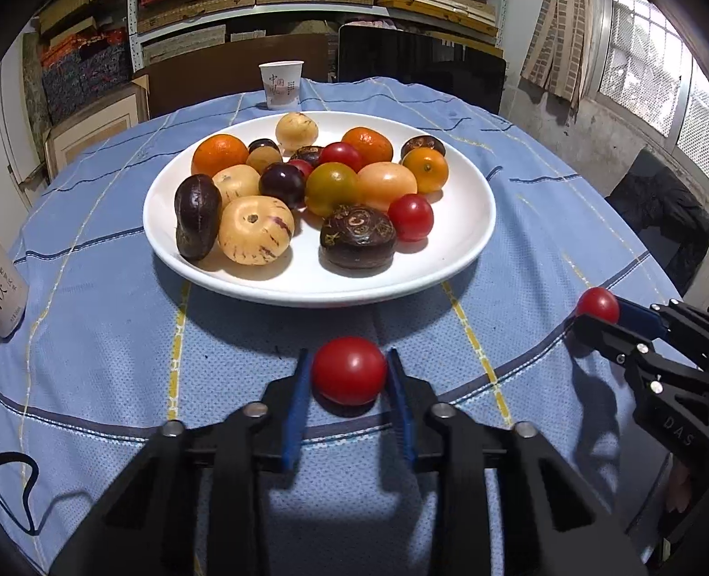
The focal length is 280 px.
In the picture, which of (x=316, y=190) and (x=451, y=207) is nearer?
(x=316, y=190)

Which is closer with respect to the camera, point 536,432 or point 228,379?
point 536,432

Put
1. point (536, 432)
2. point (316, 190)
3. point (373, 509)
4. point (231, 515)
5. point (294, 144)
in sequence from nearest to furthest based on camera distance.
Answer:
1. point (231, 515)
2. point (536, 432)
3. point (373, 509)
4. point (316, 190)
5. point (294, 144)

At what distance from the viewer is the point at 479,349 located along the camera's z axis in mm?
139

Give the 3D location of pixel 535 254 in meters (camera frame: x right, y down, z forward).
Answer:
(0.141, -0.026, 0.183)

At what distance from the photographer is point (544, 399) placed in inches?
4.69

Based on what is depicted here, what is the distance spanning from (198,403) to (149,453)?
2.33 inches

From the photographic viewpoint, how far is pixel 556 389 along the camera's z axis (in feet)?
0.40

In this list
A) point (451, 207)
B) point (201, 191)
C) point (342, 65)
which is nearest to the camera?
point (201, 191)

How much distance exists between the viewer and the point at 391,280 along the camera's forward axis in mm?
149

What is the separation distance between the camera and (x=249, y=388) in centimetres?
11.7

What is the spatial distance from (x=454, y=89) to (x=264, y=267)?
1.55 metres

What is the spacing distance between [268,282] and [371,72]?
3.51 meters

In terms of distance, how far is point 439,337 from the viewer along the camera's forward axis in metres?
0.14

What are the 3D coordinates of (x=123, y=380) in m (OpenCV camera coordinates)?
(-0.125, 0.050, 0.106)

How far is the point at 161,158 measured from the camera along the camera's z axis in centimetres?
26.7

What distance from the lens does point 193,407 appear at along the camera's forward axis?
4.17 inches

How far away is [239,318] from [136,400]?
0.246ft

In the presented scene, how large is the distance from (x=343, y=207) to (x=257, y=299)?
0.08 metres

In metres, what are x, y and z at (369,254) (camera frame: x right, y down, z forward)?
(0.008, -0.017, 0.144)

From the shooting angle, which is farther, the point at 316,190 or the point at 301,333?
the point at 316,190

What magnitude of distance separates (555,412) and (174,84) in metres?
1.45

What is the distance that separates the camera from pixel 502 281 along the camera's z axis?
17.2cm
